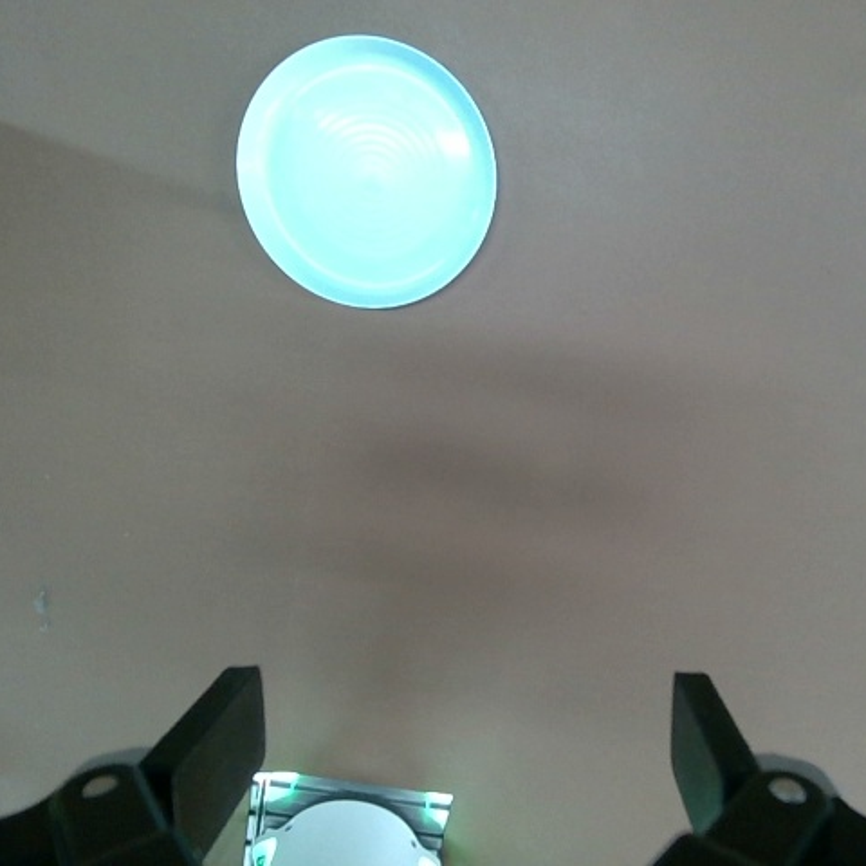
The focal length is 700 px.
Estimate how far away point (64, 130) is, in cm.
49.8
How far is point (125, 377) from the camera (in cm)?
55.3
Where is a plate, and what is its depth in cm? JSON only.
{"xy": [365, 157], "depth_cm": 51.0}
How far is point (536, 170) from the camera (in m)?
0.519
